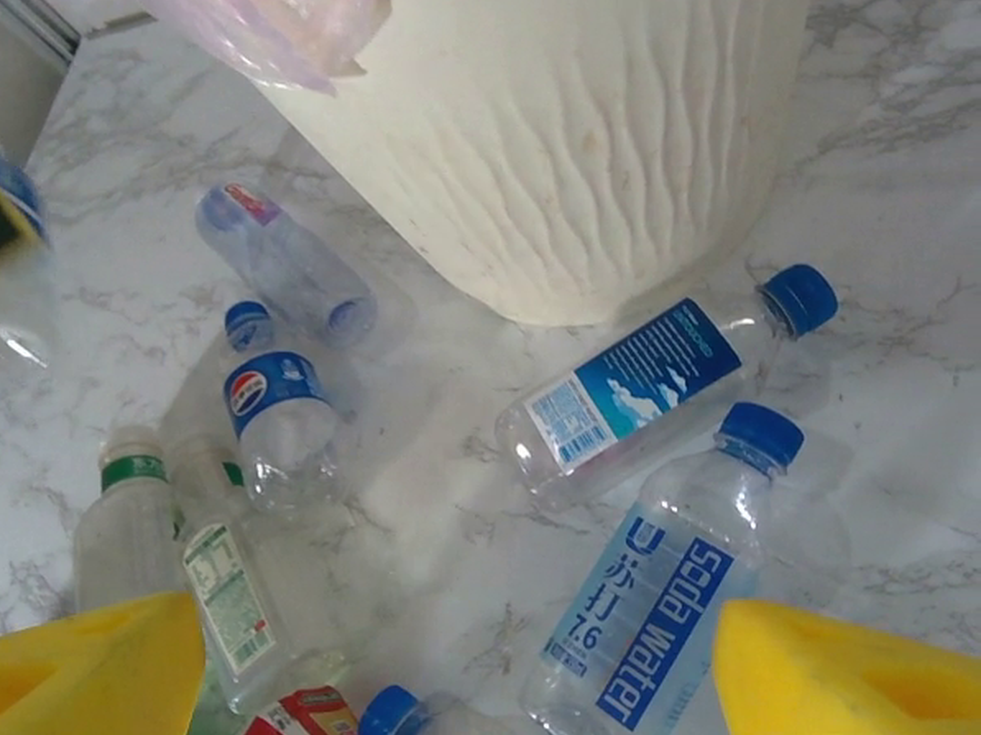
> How far in front of the end effector tip, along its axis, is the bin at pixel [587, 129]? Answer in cm.
16.3
> Compute the x-y correction (gripper frame, no approach) needed to point the gripper at the thin filmy liner at pixel [275, 17]. Answer in cm. Use signs: + is right and up.
(-4.9, 8.9)
> is the bin at pixel [587, 129] on the gripper's right side
yes
> Depth of the thin filmy liner at pixel [275, 17] from the viewer? Answer in cm.
17.0
> To aim straight at the bin at pixel [587, 129], how far up or down in the tool frame should the gripper travel? Answer in cm. Count up as positive.
5.9
